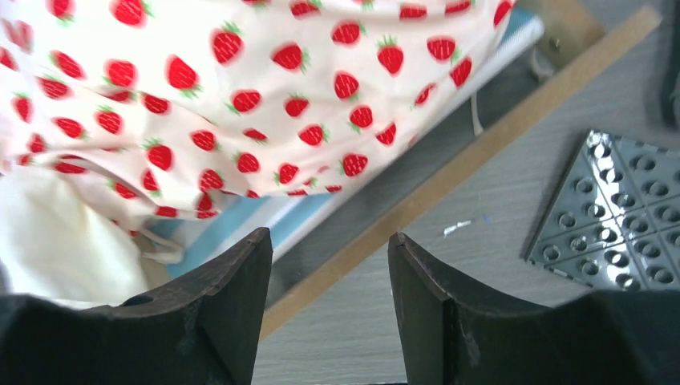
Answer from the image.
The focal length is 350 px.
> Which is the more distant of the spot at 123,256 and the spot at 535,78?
spot at 535,78
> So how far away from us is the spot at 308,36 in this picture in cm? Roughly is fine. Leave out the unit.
20
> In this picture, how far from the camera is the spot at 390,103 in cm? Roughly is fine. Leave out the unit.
22
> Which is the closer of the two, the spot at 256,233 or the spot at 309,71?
spot at 256,233
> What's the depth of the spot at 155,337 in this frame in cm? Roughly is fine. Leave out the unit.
5
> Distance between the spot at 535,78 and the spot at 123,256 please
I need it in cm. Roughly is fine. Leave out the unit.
36
